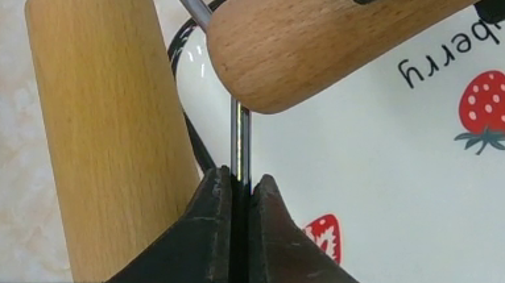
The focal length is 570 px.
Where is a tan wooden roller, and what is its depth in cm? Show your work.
Location: (120, 149)
Endpoints: (46, 134), (181, 109)
Size in the image = √((181 − 46)² + (134 − 109)²) = 137 px
True size ≈ 3.7 cm
Depth = focal length × true size / size in the image = 570 × 3.7 / 137 = 15.4 cm
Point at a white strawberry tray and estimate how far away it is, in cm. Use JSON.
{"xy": [492, 191], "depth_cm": 29.3}
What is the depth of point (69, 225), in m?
0.151
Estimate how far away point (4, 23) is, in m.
0.433
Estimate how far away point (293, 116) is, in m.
0.338
